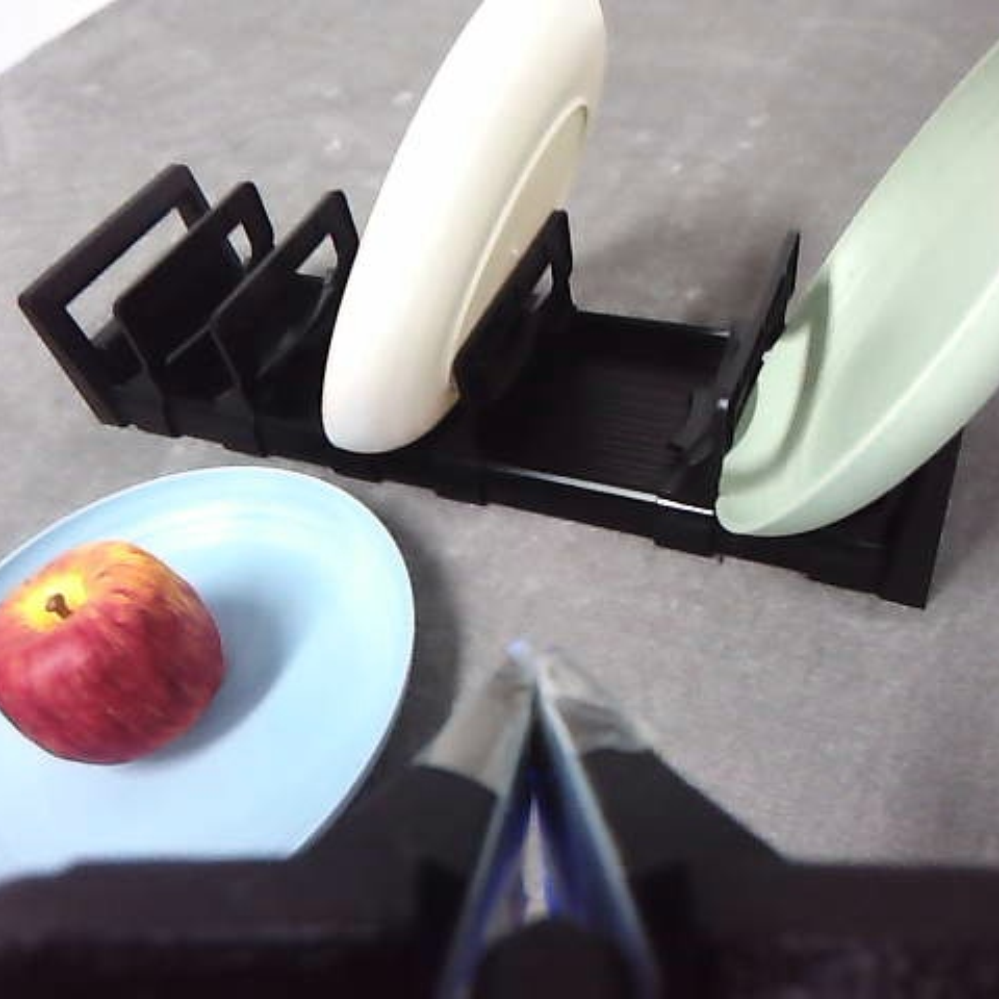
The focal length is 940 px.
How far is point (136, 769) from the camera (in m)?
0.340
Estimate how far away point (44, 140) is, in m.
0.721
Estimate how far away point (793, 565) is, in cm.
35.1
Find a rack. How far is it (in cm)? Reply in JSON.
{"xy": [583, 427], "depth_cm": 41.6}
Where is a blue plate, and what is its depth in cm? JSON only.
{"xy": [302, 627], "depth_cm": 37.1}
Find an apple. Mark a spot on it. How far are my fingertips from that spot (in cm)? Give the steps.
Where the fingertips would meet: pixel (536, 677), depth ~ 13.4 cm
Apple: pixel (100, 652), depth ~ 29.9 cm
Ahead = object depth - fingertip depth = 29.9 - 13.4 = 16.5 cm
Right of the fingertips ~ -13.8 cm
Down from the fingertips ~ 2.3 cm
Distance = sqrt(ahead**2 + right**2 + down**2) = sqrt(16.5**2 + (-13.8)**2 + 2.3**2) = 21.6 cm
